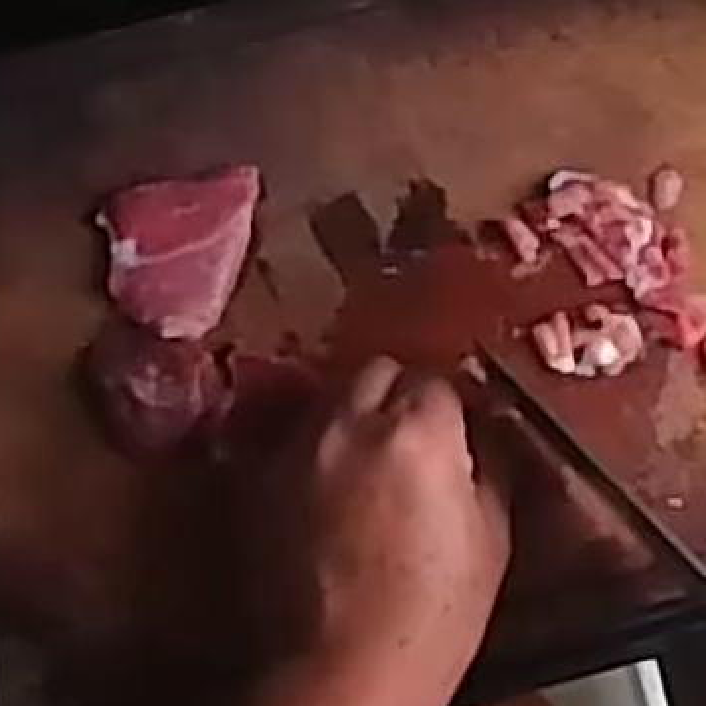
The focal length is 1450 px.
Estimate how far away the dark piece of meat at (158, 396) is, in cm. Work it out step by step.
Edges: (86, 388), (230, 388)
Real span ~ 5.4 cm
Apparent span = 230 - 86 = 144 px
Depth = focal length * real span / apparent span = 1450 * 5.4 / 144 = 54.4 cm
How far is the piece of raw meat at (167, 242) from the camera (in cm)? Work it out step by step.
Edges: (177, 178), (177, 339)
Real span ~ 6.2 cm
Apparent span = 339 - 178 = 161 px
Depth = focal length * real span / apparent span = 1450 * 6.2 / 161 = 55.8 cm
